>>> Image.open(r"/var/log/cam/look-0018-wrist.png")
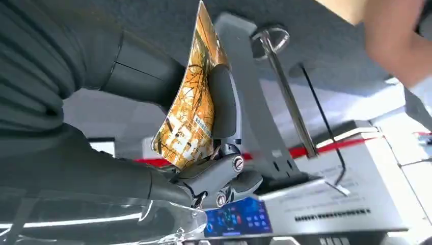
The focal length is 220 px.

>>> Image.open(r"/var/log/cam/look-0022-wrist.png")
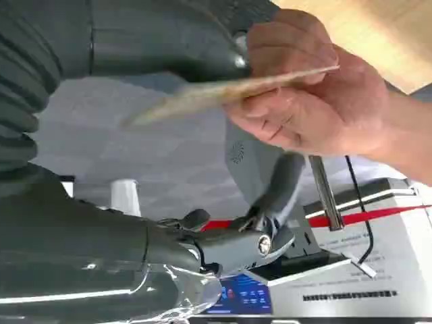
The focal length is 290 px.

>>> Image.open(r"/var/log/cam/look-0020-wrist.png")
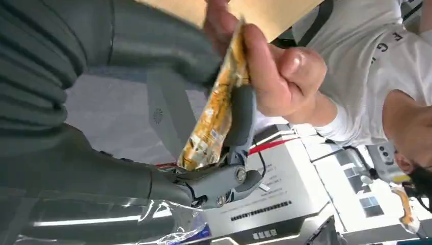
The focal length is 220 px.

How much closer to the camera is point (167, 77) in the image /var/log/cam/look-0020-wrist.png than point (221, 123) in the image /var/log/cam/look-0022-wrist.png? 74.4 centimeters
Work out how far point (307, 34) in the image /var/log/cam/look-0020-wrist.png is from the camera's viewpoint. 78.1 centimeters
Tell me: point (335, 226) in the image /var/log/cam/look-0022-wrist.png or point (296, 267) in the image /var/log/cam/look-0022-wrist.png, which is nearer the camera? Point (296, 267) in the image /var/log/cam/look-0022-wrist.png
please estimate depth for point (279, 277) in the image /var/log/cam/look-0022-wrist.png 93.8 centimeters
